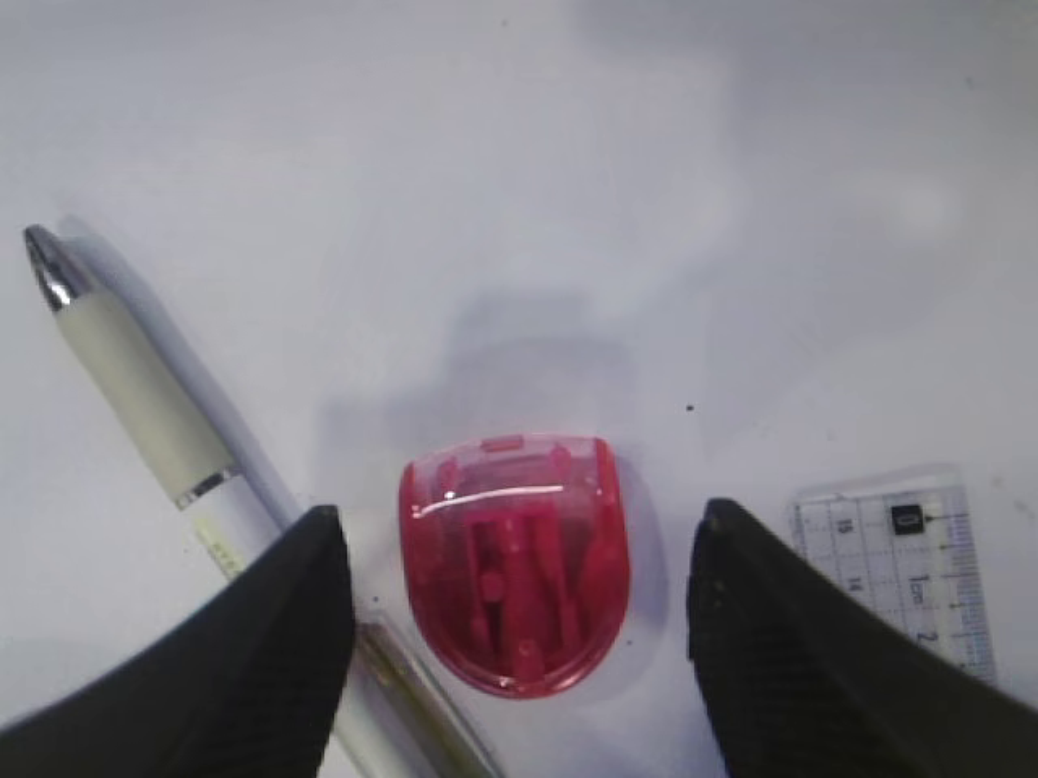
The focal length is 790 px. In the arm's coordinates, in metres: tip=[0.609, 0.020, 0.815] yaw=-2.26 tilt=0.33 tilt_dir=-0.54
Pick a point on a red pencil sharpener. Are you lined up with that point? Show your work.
Red pencil sharpener: at (518, 558)
Spot straight below the gripper: (515, 507)
Offset right in the image ≈ 0.001 m
Offset up in the image ≈ -0.008 m
Image right, in the arm's axes = (cos(yaw), sin(yaw)) = (cos(-2.26), sin(-2.26)) = (-0.636, -0.772)
Image up, in the arm's axes = (-sin(yaw), cos(yaw)) = (0.772, -0.636)
Move = offset right × image right + offset up × image up = 0.001 × (-0.636, -0.772) + (-0.008) × (0.772, -0.636) = (-0.007, 0.004) m
New position = tip + move = (0.609, 0.020) + (-0.007, 0.004) = (0.602, 0.024) m
Length of the move = √((-0.007)² + 0.004²) = 0.008 m
Lined up (within 0.02 m)? 0.008 < 0.02, so yes
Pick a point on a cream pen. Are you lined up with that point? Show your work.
Cream pen: at (145, 389)
Spot straight below the gripper: (515, 507)
Offset right in the image ≈ -0.063 m
Offset up in the image ≈ 0.018 m
Image right, in the arm's axes = (cos(yaw), sin(yaw)) = (cos(-2.26), sin(-2.26)) = (-0.636, -0.772)
Image up, in the arm's axes = (-sin(yaw), cos(yaw)) = (0.772, -0.636)
Move = offset right × image right + offset up × image up = -0.063 × (-0.636, -0.772) + 0.018 × (0.772, -0.636) = (0.054, 0.037) m
New position = tip + move = (0.609, 0.020) + (0.054, 0.037) = (0.663, 0.057) m
Length of the move = √(0.054² + 0.037²) = 0.065 m
Lined up (within 0.02 m)? 0.065 ≥ 0.02, so no
